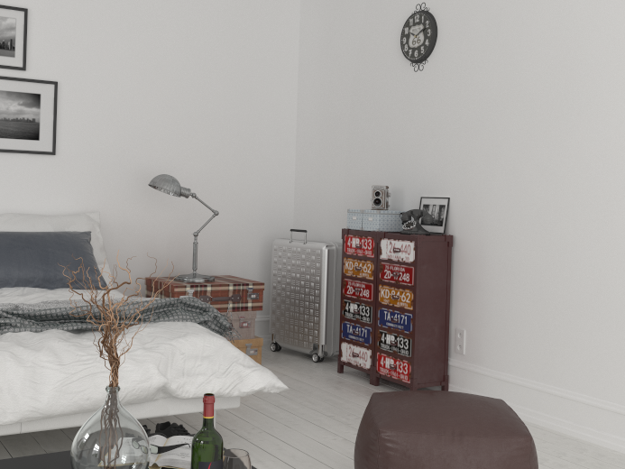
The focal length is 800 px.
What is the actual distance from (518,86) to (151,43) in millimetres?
2607

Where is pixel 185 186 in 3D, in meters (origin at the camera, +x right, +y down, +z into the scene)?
(-0.92, -0.35, 5.74)

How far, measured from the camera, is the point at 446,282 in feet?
15.5

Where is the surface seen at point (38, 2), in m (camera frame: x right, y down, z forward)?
(-1.79, -1.52, 5.10)

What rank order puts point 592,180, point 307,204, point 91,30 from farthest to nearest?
point 307,204
point 91,30
point 592,180

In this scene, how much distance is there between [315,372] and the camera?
521 centimetres

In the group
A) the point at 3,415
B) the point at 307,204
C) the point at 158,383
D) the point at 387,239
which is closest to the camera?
the point at 3,415

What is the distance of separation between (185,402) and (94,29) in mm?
3023

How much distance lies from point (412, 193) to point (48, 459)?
3157 mm

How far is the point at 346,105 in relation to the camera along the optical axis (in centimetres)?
565

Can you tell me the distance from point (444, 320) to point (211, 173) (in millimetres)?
2108

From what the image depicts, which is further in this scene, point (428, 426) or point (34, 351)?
point (34, 351)

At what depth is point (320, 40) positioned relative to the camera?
5937 millimetres

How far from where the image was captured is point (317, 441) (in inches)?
148

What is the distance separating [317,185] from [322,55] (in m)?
0.97

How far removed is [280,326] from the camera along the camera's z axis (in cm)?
579

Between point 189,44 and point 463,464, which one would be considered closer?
point 463,464

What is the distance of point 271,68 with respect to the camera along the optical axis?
6079 millimetres

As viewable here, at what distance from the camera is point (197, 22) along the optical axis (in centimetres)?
572

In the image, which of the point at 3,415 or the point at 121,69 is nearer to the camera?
the point at 3,415

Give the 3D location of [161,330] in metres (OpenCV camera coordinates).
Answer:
(-0.65, 0.41, 3.45)

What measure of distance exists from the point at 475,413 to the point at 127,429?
126 centimetres

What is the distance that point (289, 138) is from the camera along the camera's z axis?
20.3 feet
